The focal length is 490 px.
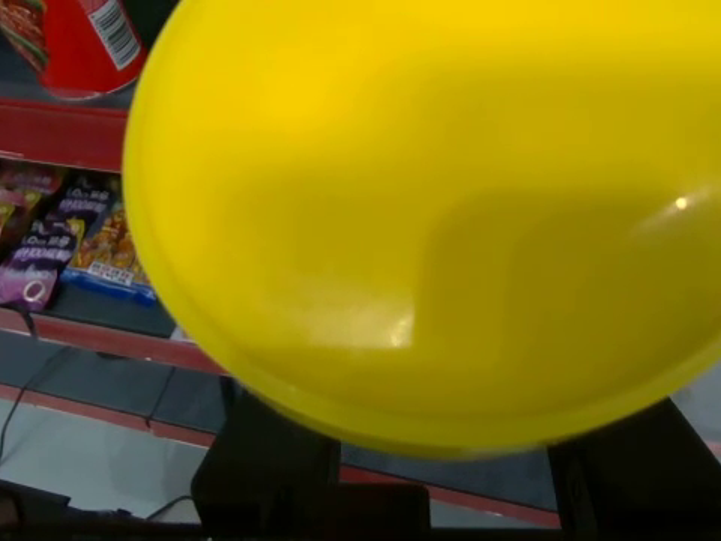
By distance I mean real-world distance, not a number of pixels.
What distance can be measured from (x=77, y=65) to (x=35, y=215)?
2.127 feet

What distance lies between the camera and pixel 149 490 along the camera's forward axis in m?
1.074

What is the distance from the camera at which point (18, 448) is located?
45.61 inches

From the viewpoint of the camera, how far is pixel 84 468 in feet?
3.661

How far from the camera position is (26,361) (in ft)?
3.782

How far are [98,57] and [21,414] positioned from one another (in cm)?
118.2

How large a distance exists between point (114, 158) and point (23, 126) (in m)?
0.066

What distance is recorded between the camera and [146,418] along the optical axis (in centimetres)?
106.0

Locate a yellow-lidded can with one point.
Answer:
[472, 211]

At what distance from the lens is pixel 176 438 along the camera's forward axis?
3.485ft

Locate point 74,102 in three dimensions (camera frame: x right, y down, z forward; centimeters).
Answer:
(-17.6, -10.3, 31.9)

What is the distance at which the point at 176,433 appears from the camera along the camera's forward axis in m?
1.053

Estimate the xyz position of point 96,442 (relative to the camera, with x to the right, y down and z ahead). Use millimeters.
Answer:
(-578, 379, 1134)

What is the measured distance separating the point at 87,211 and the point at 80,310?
0.570 feet

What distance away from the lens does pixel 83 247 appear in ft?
2.480
